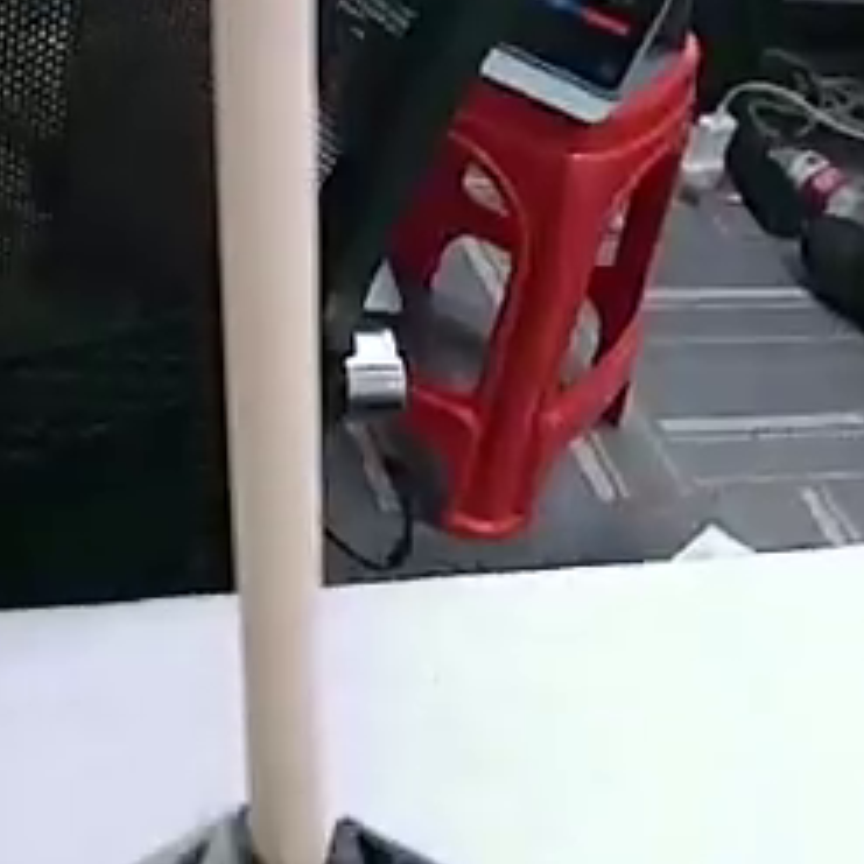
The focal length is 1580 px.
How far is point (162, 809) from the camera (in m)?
0.395
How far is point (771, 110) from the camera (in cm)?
215.3
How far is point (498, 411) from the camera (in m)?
1.465
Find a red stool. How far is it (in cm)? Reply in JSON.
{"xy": [568, 180], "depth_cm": 132.4}
